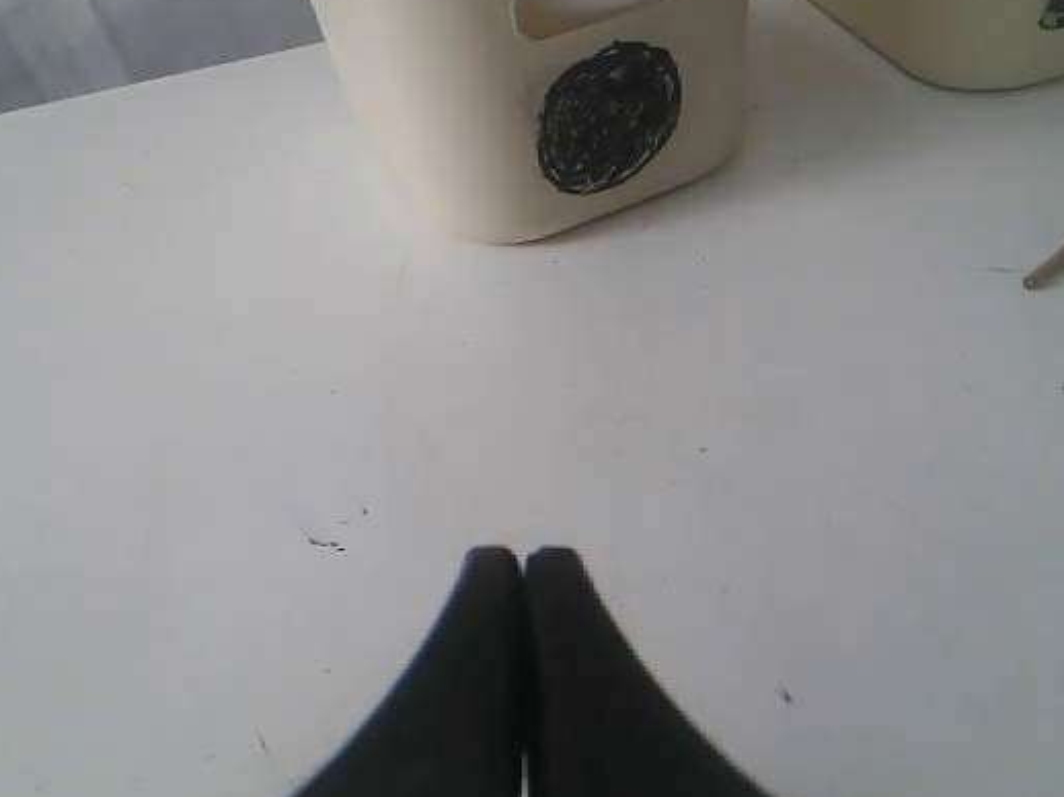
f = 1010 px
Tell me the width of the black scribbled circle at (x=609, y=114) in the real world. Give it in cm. 6.9 centimetres
